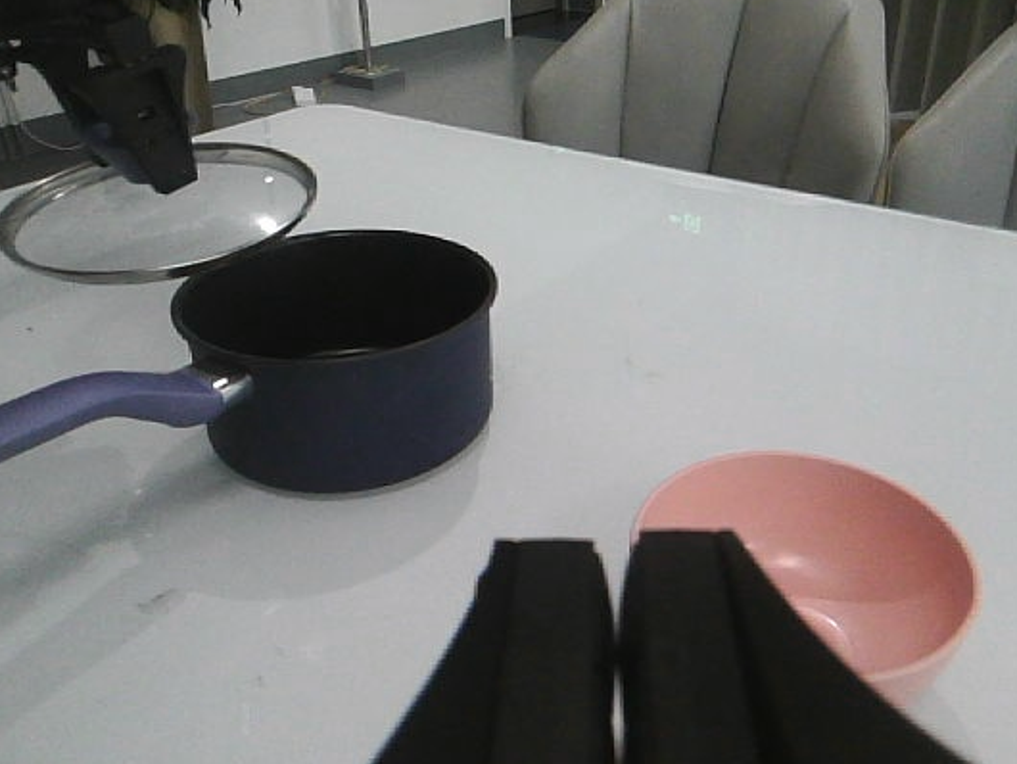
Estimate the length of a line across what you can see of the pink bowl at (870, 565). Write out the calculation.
Physical span ≈ 12.9 cm
Opposite edges: (700, 462), (960, 636)
Apparent span = √((960 - 700)² + (636 - 462)²) = 313 px
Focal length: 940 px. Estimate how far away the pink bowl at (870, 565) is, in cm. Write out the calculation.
Distance from the camera = focal length × physical span / apparent span = 940 × 12.9 / 313 = 38.7 cm
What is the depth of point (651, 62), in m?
1.266
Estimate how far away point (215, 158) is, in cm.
58.8
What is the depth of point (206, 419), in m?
0.442
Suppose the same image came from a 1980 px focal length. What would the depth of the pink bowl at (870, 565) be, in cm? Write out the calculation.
Distance from the camera = focal length × physical span / apparent span = 1980 × 12.9 / 313 = 81.6 cm
